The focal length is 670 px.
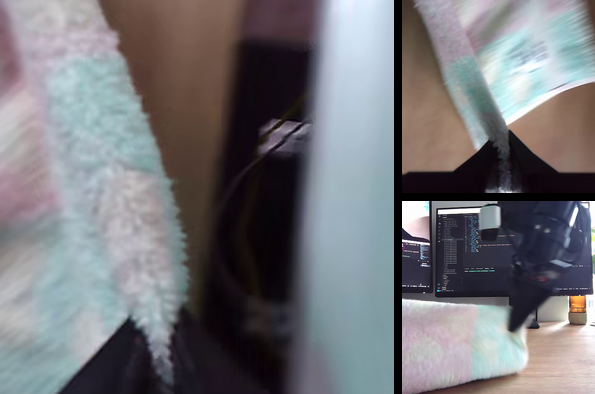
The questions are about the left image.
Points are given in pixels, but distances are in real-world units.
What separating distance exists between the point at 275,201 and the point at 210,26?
0.068 meters

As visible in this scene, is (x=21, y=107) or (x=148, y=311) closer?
(x=148, y=311)

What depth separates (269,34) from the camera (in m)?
0.248

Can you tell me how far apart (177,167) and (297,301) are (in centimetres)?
6.2

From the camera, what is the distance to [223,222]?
0.233 m

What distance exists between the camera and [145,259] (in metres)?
0.124

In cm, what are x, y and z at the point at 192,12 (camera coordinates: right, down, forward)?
(-0.2, -6.8, 24.4)

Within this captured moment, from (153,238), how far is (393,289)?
13.0 cm

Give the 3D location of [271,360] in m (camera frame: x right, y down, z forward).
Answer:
(0.025, 0.055, 0.229)

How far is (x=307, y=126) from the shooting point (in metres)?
0.245

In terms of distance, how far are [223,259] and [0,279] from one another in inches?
2.96

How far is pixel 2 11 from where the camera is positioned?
23.1cm

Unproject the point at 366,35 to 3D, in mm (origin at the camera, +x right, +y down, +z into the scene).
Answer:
(61, -59, 249)

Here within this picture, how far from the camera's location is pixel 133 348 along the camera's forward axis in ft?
0.366

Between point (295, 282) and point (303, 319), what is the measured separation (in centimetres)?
1.3

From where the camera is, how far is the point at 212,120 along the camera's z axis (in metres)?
0.238

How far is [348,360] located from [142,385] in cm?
13.4

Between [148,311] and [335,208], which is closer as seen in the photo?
[148,311]

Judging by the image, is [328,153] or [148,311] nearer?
[148,311]

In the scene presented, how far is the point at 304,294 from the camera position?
234 mm

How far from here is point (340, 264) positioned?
9.20 inches
